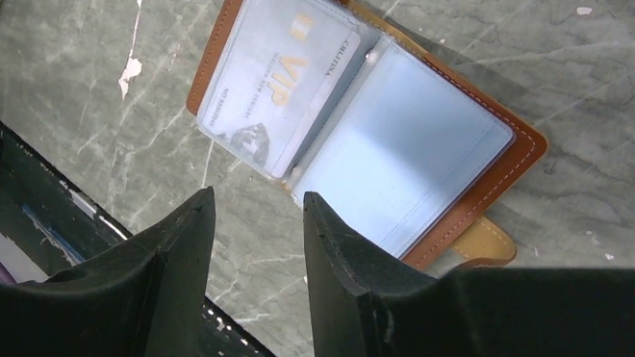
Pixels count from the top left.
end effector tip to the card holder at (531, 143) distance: 102 mm.
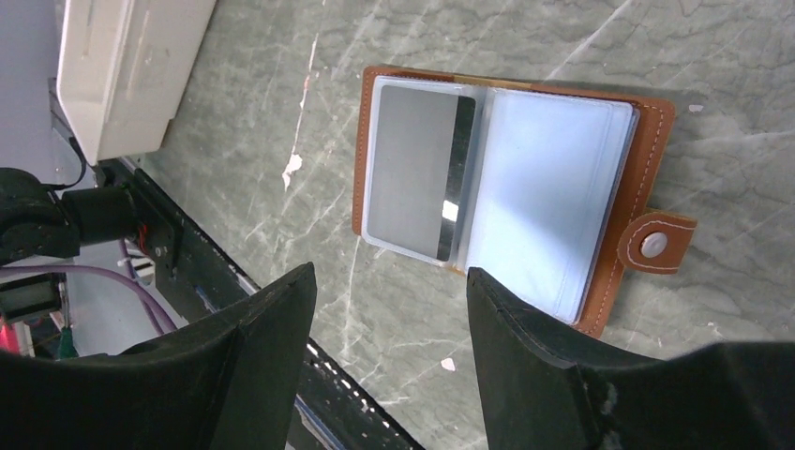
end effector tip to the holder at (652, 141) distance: 110 mm.
